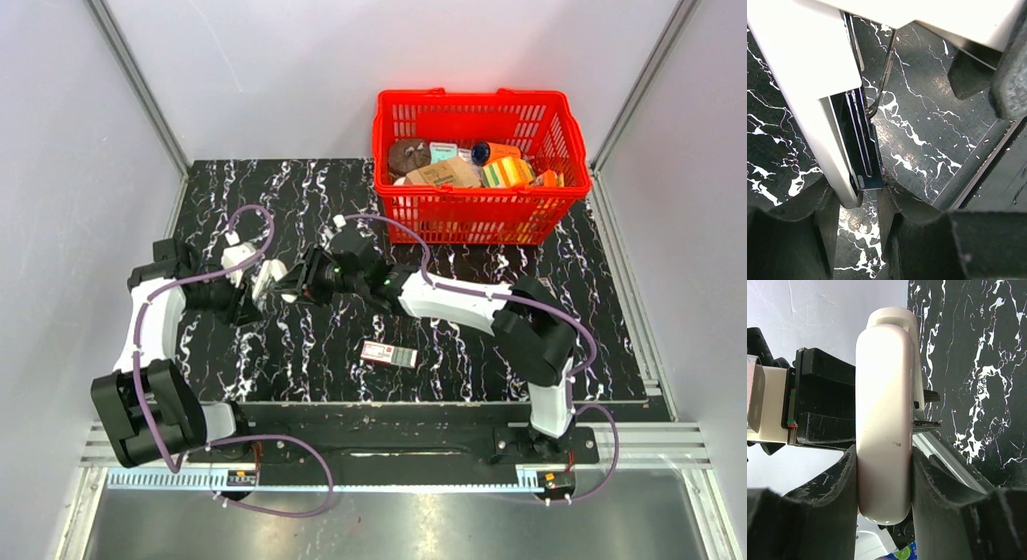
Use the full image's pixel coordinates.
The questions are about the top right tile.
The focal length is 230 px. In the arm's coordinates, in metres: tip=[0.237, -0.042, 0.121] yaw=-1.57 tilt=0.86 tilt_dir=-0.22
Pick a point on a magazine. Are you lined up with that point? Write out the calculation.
Magazine: pixel (859, 153)
Where the gripper would land if it went straight down: (858, 171)
Offset right in the picture ≈ -0.010 m
Offset up in the picture ≈ 0.016 m
Picture right, in the arm's axes = (cos(yaw), sin(yaw)) = (cos(-1.57), sin(-1.57)) = (0.001, -1.000)
Picture up, in the arm's axes = (-sin(yaw), cos(yaw)) = (1.000, 0.001)
Move = offset right × picture right + offset up × picture up = -0.010 × (0.001, -1.000) + 0.016 × (1.000, 0.001) = (0.016, 0.010) m
Goal = tip + move = (0.237, -0.042) + (0.016, 0.010) = (0.253, -0.032) m
Length of the move = √(0.016² + 0.010²) = 0.019 m
Lined up (within 0.02 m)? 0.019 < 0.02, so yes
